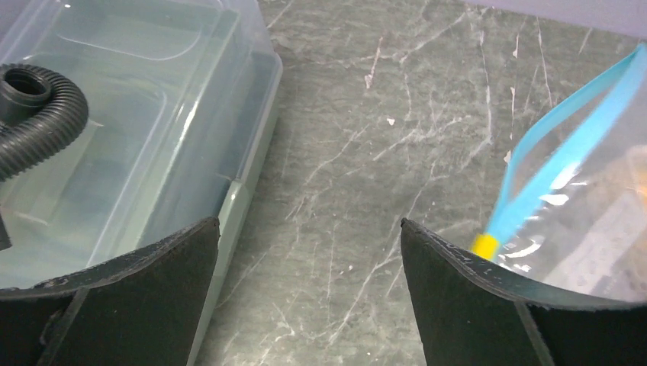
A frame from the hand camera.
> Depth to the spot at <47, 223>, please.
22.5cm
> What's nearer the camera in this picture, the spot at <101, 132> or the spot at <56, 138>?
the spot at <56, 138>
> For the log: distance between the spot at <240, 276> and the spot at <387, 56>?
40.1cm
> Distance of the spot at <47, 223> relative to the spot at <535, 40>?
69.0cm
